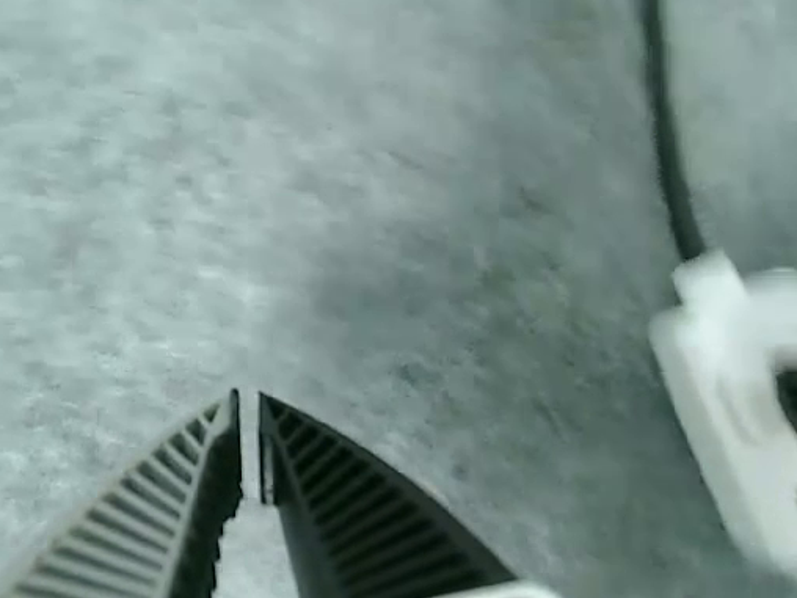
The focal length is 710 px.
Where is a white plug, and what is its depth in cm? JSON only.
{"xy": [739, 331], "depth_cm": 13.7}
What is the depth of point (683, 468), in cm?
15.2
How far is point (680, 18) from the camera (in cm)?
15.7
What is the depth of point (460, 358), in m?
0.159
